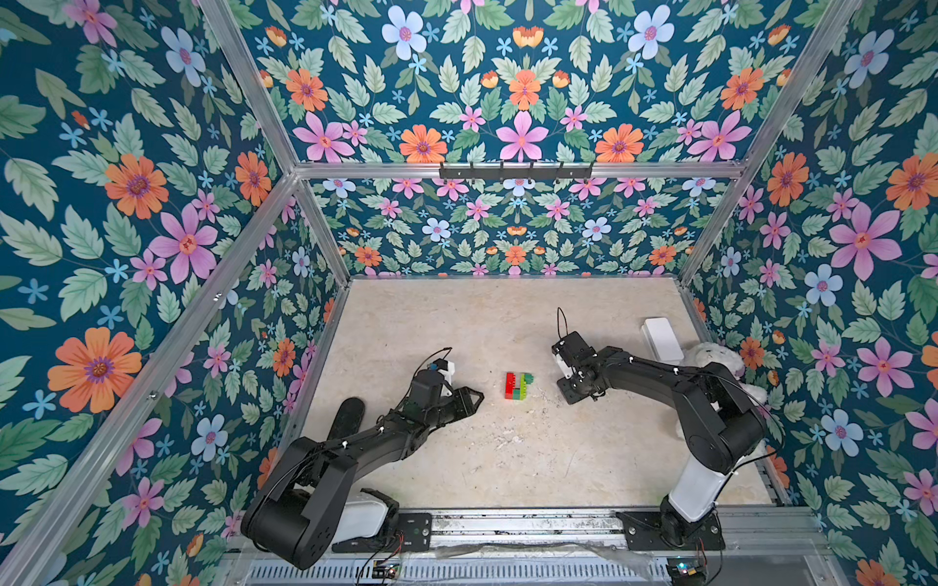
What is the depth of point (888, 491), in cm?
62.9
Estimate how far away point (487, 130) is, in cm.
87.9
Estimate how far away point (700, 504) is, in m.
0.599
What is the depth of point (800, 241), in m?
0.803
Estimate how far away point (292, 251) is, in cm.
98.4
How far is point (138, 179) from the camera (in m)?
0.566
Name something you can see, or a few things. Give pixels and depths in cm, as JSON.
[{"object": "black hook rail", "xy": [444, 173], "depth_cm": 93.1}]
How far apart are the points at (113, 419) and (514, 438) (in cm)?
71.6
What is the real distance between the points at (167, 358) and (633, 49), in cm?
104.0
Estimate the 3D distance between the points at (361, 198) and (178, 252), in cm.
48.1
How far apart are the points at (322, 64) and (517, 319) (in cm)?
79.3
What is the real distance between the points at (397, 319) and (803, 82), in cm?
116.0
